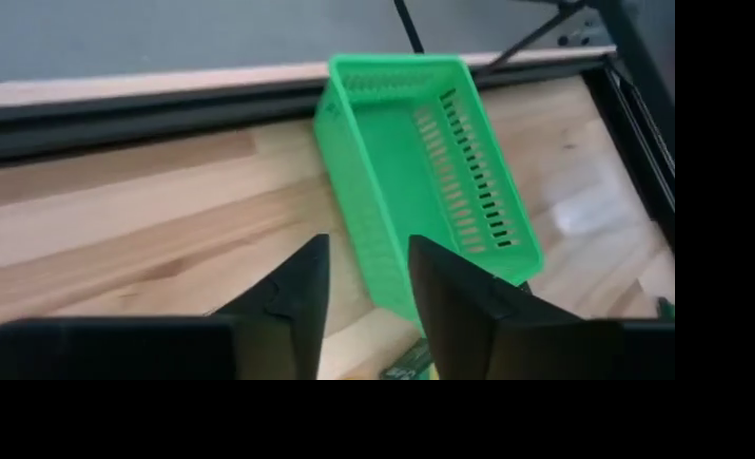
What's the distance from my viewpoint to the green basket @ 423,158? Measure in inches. 10.5 inches
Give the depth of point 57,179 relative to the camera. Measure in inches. 6.1 inches
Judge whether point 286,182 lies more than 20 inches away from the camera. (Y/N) N
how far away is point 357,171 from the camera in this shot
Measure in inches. 7.1 inches
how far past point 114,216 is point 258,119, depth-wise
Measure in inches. 2.0 inches
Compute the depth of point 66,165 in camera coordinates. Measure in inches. 6.3 inches
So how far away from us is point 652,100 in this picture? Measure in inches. 7.3 inches
